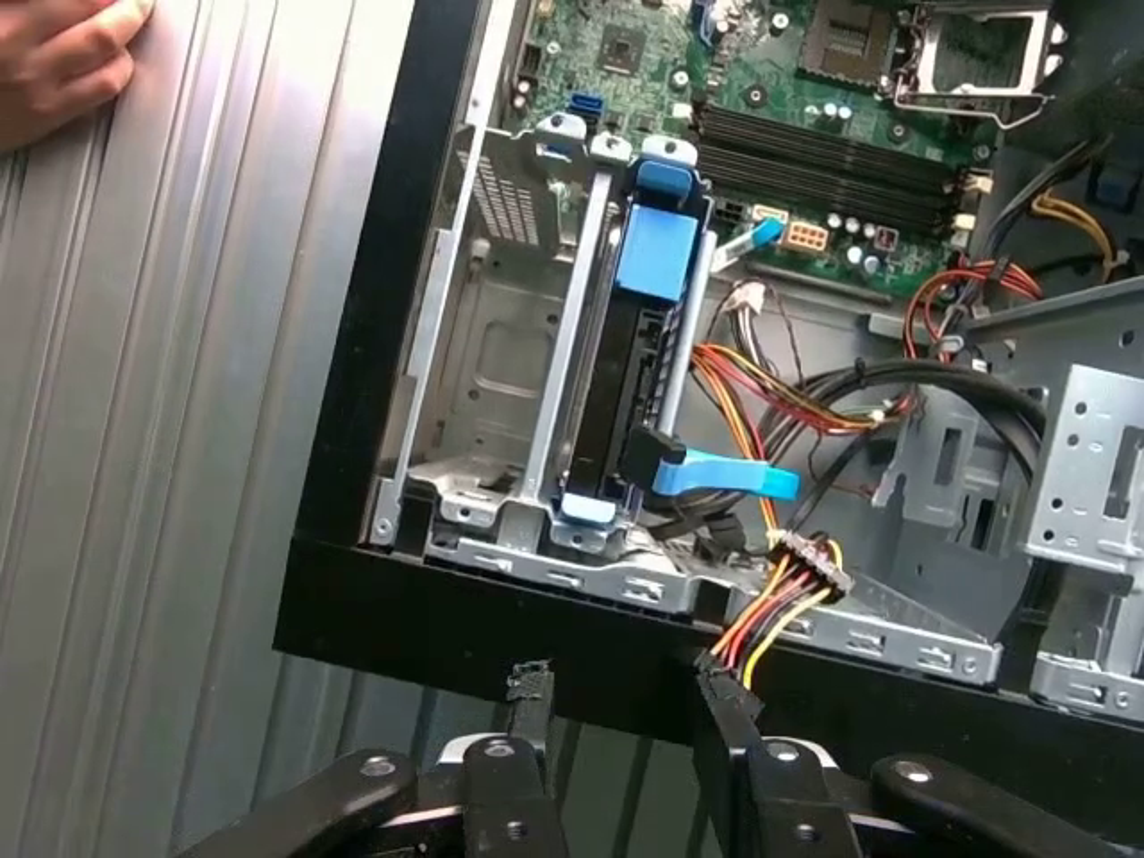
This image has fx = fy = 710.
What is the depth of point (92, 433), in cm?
37.6
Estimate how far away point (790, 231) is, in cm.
34.7
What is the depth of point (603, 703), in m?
0.205
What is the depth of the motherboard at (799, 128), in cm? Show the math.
Real size ≈ 23.8 cm
Edge pixels: (518, 59), (985, 175)
Apparent size = sqrt((985 - 518)^2 + (175 - 59)^2) = 481 px
Distance = focal length * real size / apparent size = 710 * 23.8 / 481 = 35.1 cm
